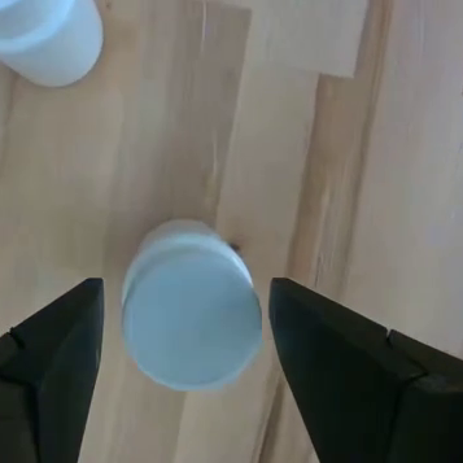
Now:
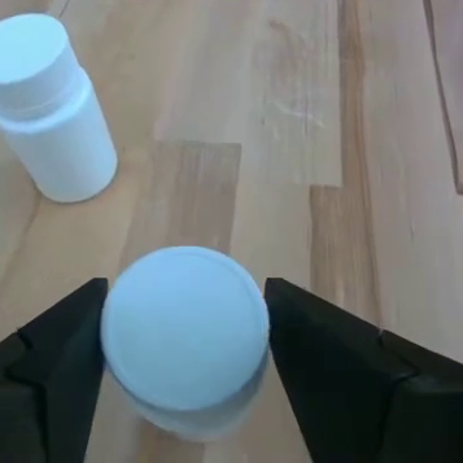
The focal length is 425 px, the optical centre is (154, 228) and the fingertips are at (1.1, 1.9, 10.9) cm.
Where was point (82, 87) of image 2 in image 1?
out of view
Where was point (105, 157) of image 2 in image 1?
[90, 39]
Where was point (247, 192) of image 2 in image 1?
[251, 79]
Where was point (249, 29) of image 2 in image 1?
out of view
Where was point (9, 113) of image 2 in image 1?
out of view
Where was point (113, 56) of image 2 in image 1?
out of view
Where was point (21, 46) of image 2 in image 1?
out of view
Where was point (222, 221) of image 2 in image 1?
[223, 113]
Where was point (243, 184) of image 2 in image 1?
[248, 68]
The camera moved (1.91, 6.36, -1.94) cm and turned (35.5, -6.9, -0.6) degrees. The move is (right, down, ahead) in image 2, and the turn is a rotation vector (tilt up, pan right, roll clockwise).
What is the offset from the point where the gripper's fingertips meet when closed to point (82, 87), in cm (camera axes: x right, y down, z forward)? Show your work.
In image 1: out of view, so can't triangulate
Estimated depth ≈ 15.5 cm
Right of the camera = (x − centre x) × depth / focal length = (82 − 154) × 15.5 / 425 = -2.6 cm
Down from the camera = (y − centre y) × depth / focal length = (87 − 228) × 15.5 / 425 = -5.1 cm
From the fingertips = (right, down, depth) − fingertips = (-2.6, -5.1, 15.5) − (1.1, 1.9, 10.9) = (-3.7, -7.0, 4.6) cm
Between the fingers? no
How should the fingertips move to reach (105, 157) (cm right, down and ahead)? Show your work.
In image 1: (90, 39)
Lens distortion: small
With the camera's turn undone = (90, 39) rotated by (-35.5, 6.9, 0.6) degrees = (146, 315)
Shift in y = 315 − 157 = 158 px
Pixels from centre = 315 − 228 = 87 px
Depth = (focal length × move down − pixels from centre × move ahead) / shift = (425 × 6.36 − 87 × (-1.94)) / 158 = (2703 − (-168.78)) / 158 = 2871.78 / 158 = 18.2 cm
Right of the camera = (x − centre x) × depth / focal length = (105 − 154) × 18.2 / 425 = -2.1 cm
Down from the camera = (y − centre y) × depth / focal length = (157 − 228) × 18.2 / 425 = -3.0 cm
From the fingertips = (right, down, depth) − fingertips = (-2.1, -3.0, 18.2) − (1.1, 1.9, 10.9) = (-3.2, -4.9, 7.3) cm
Between the fingers? no
